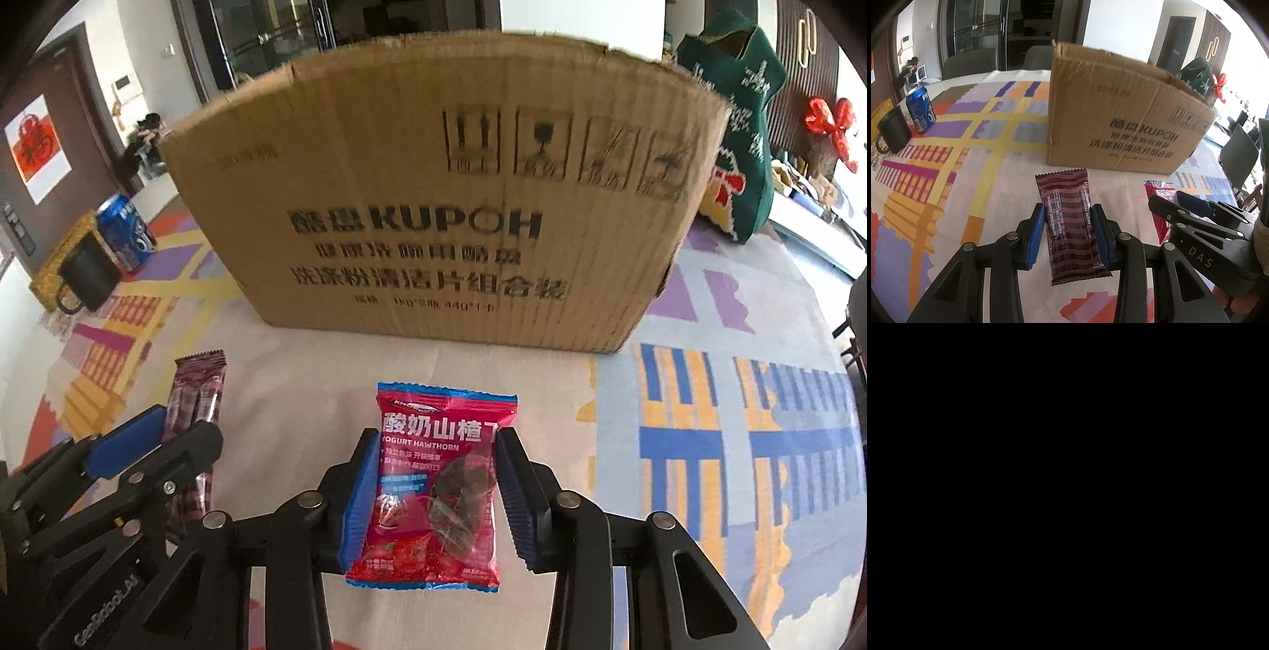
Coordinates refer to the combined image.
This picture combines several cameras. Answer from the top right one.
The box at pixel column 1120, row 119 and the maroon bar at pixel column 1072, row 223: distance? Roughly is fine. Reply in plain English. The box at pixel column 1120, row 119 and the maroon bar at pixel column 1072, row 223 sit about 11 cm from each other.
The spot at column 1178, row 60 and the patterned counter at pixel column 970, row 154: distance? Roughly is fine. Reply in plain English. The spot at column 1178, row 60 and the patterned counter at pixel column 970, row 154 sit about 334 cm from each other.
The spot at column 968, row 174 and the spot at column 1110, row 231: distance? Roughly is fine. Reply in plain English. The spot at column 968, row 174 and the spot at column 1110, row 231 sit about 20 cm from each other.
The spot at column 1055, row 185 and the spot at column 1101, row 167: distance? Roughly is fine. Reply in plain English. The spot at column 1055, row 185 and the spot at column 1101, row 167 sit about 11 cm from each other.
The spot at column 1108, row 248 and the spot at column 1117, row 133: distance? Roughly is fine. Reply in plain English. The spot at column 1108, row 248 and the spot at column 1117, row 133 sit about 13 cm from each other.
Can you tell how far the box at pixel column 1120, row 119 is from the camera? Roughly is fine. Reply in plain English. The range from the camera to the box at pixel column 1120, row 119 is 15 cm.
